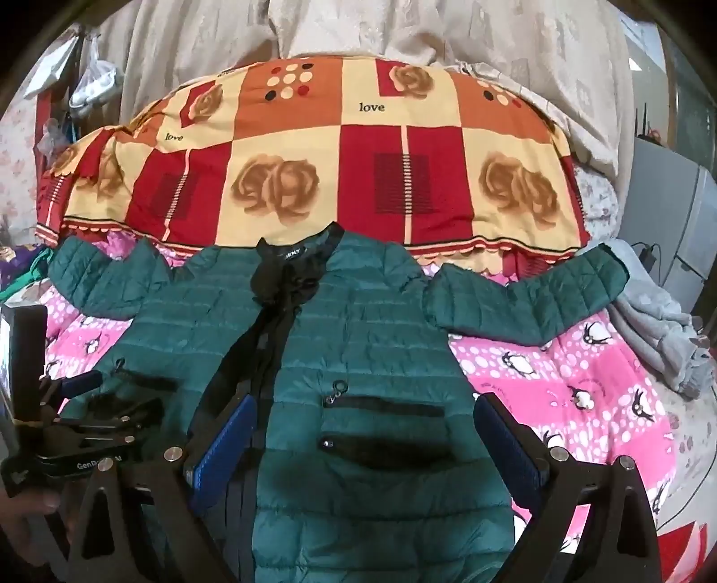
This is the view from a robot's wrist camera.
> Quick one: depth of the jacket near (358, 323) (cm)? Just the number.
35.2
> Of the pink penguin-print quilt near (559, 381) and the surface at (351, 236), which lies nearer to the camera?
pink penguin-print quilt near (559, 381)
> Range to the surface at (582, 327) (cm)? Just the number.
34.7
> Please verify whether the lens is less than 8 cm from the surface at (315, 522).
No.
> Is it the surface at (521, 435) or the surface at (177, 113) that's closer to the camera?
surface at (521, 435)
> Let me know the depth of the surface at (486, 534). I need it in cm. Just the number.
15.0
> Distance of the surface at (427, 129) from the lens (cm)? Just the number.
49.0
